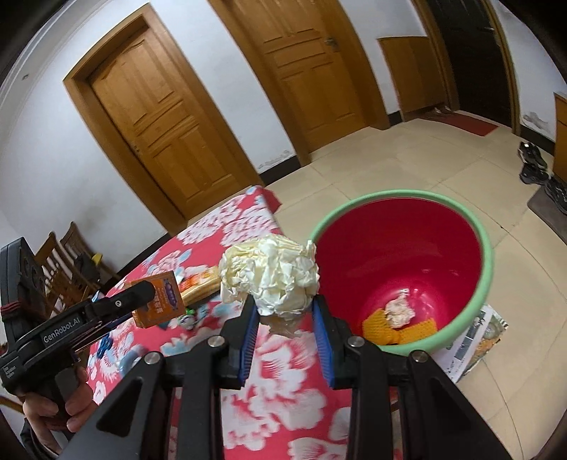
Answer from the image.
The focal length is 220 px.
**Question:** What depth would a depth sensor at the camera report for the point at (143, 156) (cm)? A rough figure will do. Reply in plain English.
**Answer:** The point at (143, 156) has a depth from the camera of 159 centimetres.

**Question:** Depth-wise, how much farther is the point at (301, 70) than the point at (438, 211) (cm)? A rough figure will do. Reply in plain English.
**Answer:** Compared with the point at (438, 211), the point at (301, 70) is farther from the lens by 117 centimetres.

**Question:** Tell me the distance from the viewpoint to the point at (144, 110). (Unit: cm) A rough figure will do. Reply in plain English.
**Answer:** Seen from the camera, the point at (144, 110) lies at a depth of 132 centimetres.

**Question:** From the camera, how far is the point at (311, 188) (cm)? A rough figure will do. Reply in plain English.
**Answer:** From where the picture was taken, the point at (311, 188) is about 146 centimetres away.

**Question:** Is the point at (353, 271) less than 19 centimetres from the camera? (yes/no)
**Answer:** no

